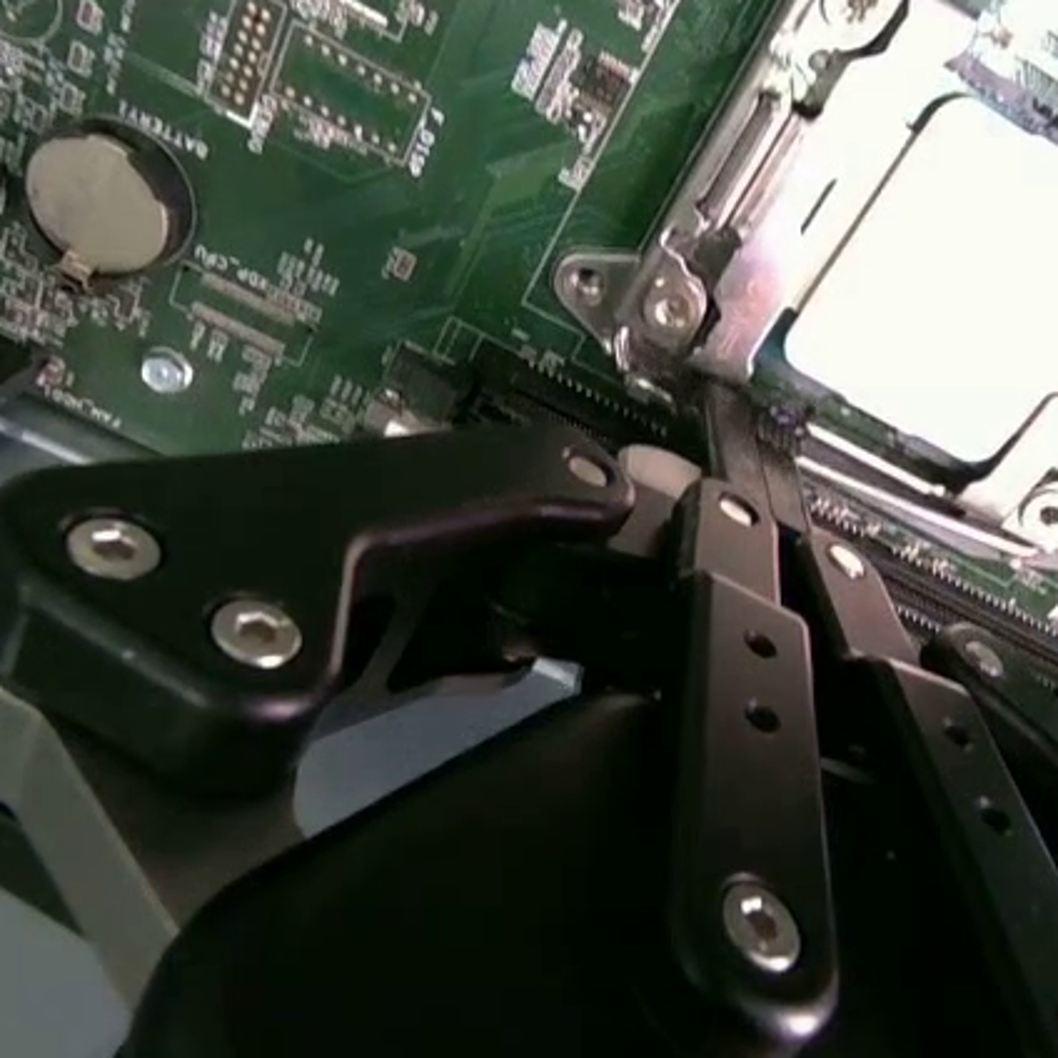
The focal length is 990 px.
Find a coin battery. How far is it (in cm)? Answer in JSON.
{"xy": [106, 198], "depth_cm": 13.8}
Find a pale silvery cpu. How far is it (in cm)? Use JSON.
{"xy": [974, 260], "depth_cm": 13.5}
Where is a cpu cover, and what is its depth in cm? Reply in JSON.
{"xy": [737, 183], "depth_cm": 13.4}
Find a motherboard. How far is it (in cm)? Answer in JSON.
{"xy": [363, 285], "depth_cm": 15.0}
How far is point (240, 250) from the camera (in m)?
0.147
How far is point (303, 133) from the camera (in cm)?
13.8
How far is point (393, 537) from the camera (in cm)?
8.6
